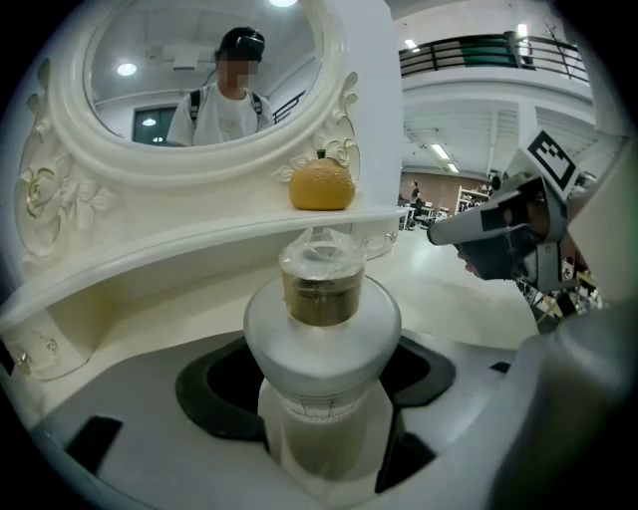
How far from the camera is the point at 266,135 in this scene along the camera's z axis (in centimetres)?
18.0

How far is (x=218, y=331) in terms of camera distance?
0.405 ft

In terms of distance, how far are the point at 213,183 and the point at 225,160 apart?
0.04m

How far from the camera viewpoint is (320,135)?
24.2cm

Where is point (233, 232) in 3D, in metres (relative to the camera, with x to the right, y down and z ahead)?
(-0.073, -0.019, 0.117)

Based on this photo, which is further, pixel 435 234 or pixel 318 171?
pixel 318 171

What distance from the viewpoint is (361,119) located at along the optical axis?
0.32 meters

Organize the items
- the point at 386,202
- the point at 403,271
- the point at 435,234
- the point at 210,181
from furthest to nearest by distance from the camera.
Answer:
the point at 386,202, the point at 403,271, the point at 210,181, the point at 435,234

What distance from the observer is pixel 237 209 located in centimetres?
20.2

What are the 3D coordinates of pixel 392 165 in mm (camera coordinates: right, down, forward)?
(273, -336, 487)

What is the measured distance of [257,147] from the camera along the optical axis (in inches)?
7.07

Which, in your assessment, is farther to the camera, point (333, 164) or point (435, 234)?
point (333, 164)

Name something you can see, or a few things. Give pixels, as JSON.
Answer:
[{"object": "small bottle", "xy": [321, 339]}]

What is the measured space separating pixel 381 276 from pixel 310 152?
0.25 meters

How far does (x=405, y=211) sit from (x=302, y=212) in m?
0.23

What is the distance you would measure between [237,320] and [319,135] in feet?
1.06

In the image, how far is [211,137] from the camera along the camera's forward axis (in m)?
0.16

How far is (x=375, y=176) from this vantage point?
0.43 meters
